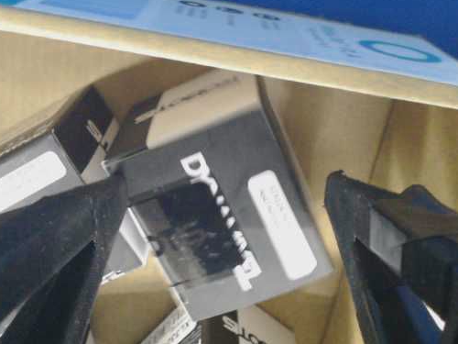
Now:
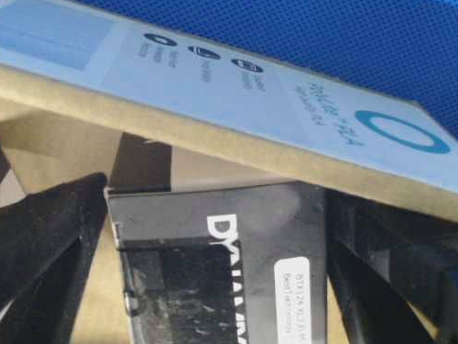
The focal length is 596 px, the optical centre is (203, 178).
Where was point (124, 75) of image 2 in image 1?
[165, 23]
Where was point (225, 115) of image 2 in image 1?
[247, 42]
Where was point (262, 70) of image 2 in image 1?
[279, 19]
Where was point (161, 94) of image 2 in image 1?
[196, 32]
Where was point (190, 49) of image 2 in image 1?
[218, 8]
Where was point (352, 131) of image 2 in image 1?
[353, 50]
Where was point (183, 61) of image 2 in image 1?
[212, 15]
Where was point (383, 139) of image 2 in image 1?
[381, 55]
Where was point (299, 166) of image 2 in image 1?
[308, 71]
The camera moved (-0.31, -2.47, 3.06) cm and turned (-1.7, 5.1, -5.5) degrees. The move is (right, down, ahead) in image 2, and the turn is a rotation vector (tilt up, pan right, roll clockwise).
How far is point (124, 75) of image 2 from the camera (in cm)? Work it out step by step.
Same point in image 1: (165, 23)
Lens distortion: small
Without the rotation = (165, 23) rotated by (1.7, -5.1, 5.5) degrees = (127, -3)
Disparity in y = -3 - 75 = -78 px
Pixels from centre = -3 - 178 = -181 px
Depth = (focal length * move down - pixels from centre * move ahead) / disparity = (596 * (-2.47) - (-181) * 3.06) / (-78) = (-1472.12 - (-553.86)) / (-78) = -918.26 / (-78) = 11.8 cm
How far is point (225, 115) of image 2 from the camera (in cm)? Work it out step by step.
Same point in image 1: (247, 42)
Lens distortion: small
Without the rotation = (247, 42) rotated by (1.7, -5.1, 5.5) degrees = (208, 26)
Disparity in y = 26 - 115 = -89 px
Pixels from centre = 26 - 178 = -152 px
Depth = (focal length * move down - pixels from centre * move ahead) / disparity = (596 * (-2.47) - (-152) * 3.06) / (-89) = (-1472.12 - (-465.12)) / (-89) = -1007 / (-89) = 11.3 cm
